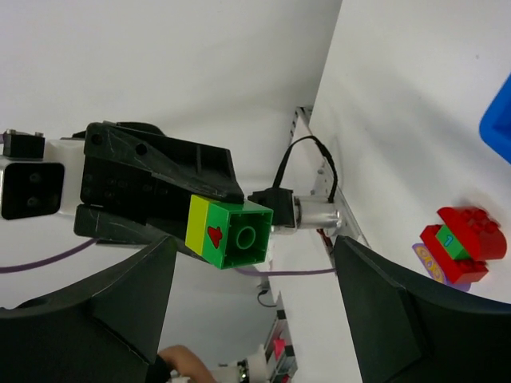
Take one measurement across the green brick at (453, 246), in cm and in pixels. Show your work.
Real span ≈ 3.5 cm
Edge pixels: (440, 229), (462, 259)
Span in pixels = √((462 − 440)² + (259 − 229)²) = 37 px
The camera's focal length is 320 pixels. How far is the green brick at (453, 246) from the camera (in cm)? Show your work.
Depth = focal length × real span / span in pixels = 320 × 3.5 / 37 = 30.3 cm
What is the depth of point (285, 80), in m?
0.79
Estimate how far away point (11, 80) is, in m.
0.69
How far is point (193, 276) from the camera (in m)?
1.28
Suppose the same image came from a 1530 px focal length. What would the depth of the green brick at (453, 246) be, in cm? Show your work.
Depth = focal length × real span / span in pixels = 1530 × 3.5 / 37 = 144.7 cm
